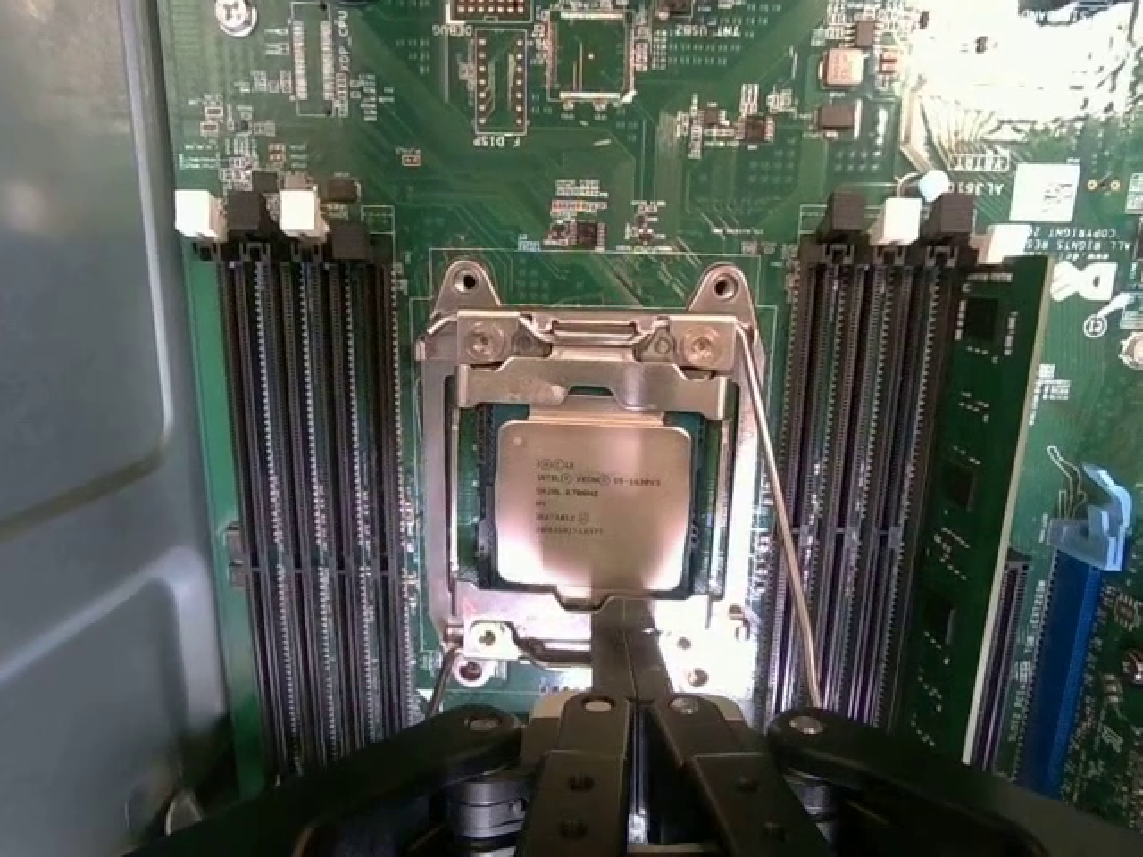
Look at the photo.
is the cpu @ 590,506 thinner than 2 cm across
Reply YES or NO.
NO
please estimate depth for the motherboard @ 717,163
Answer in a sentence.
Its depth is about 14.7 cm.
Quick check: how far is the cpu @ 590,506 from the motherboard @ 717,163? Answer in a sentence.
I get 7.9 cm.
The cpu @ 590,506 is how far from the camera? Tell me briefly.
Roughly 15.8 cm.
